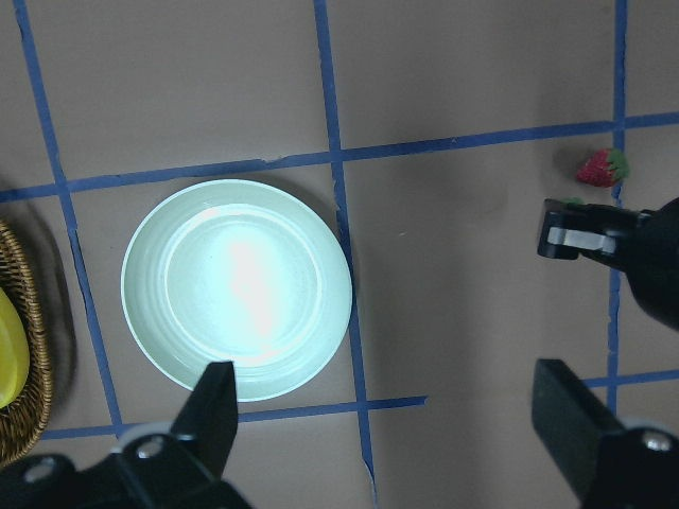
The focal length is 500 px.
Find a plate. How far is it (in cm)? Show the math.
Pixel: (234, 275)
Endpoints: (123, 262), (348, 314)
Size in pixels = √((348 - 123)² + (314 - 262)²) = 231 px
Actual size ≈ 19.7 cm
Distance from the camera = focal length · actual size / size in pixels = 500 · 19.7 / 231 = 42.6 cm
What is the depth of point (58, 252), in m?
0.44
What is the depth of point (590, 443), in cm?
11.1
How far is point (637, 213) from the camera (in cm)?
25.4
